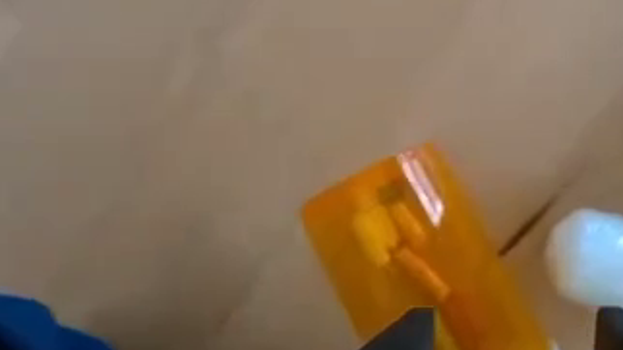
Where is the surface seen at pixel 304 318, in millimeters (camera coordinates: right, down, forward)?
(-2, 40, 178)

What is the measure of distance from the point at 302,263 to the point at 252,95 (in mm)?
48

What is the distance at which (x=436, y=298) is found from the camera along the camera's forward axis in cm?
14.2

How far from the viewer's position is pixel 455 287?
14.3cm

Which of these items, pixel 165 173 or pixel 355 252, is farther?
pixel 165 173

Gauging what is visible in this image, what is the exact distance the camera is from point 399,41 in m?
0.17

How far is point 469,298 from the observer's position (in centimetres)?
14.2

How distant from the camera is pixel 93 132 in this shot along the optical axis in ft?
0.61

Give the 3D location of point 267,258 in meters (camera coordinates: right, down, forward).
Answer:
(-0.011, 0.023, 0.179)

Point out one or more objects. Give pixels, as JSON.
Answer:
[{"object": "transparent orange plastic pill bottle", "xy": [432, 292]}]

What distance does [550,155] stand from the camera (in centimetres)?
16.2

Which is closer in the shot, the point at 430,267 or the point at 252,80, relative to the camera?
the point at 430,267

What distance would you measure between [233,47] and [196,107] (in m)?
0.02

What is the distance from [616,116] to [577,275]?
0.150ft

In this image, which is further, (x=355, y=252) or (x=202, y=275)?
(x=202, y=275)

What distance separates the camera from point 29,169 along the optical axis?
7.53 inches

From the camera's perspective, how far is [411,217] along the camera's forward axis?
14.6 centimetres

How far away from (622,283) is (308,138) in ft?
0.30
